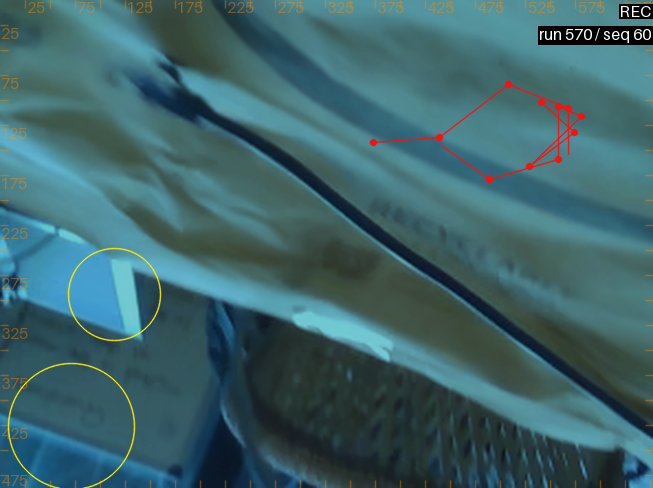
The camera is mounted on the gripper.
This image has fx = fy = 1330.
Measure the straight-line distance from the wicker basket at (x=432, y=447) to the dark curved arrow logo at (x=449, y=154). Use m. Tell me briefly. Around 1.204 metres.
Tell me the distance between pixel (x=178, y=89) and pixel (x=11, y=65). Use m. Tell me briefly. I'd say 0.063 metres.
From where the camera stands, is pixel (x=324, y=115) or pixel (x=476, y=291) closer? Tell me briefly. Pixel (x=324, y=115) sits closer.
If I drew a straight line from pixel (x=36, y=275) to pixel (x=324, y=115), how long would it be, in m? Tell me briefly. I get 1.733 metres.
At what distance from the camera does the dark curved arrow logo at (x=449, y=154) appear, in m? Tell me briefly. Estimated at 0.439 metres.
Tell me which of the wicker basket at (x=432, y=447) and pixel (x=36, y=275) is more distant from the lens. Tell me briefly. The more distant is pixel (x=36, y=275).
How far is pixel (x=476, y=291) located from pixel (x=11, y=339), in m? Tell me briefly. About 2.151 metres, straight-line.
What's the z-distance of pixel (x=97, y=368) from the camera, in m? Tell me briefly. Somewhere near 2.593 metres.
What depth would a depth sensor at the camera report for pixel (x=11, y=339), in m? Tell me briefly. I'd say 2.582 metres.
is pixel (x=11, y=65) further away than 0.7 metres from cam No.
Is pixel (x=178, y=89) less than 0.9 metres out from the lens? Yes.
